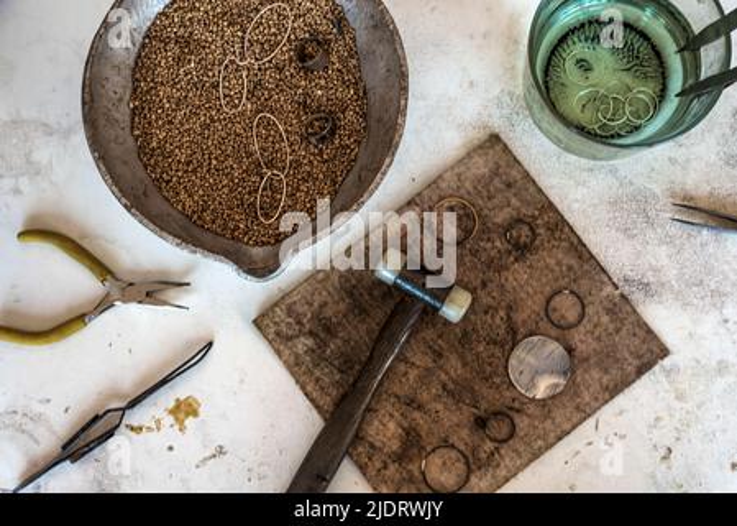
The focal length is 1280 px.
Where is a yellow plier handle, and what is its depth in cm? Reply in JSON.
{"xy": [68, 250], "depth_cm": 83.4}
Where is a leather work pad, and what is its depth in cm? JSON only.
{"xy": [473, 354], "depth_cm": 84.1}
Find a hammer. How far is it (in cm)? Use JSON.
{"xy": [376, 370], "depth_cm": 82.0}
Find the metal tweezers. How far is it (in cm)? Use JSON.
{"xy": [109, 423], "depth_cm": 83.0}
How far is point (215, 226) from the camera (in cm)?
84.1
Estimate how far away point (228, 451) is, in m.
0.84
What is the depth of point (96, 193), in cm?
85.5
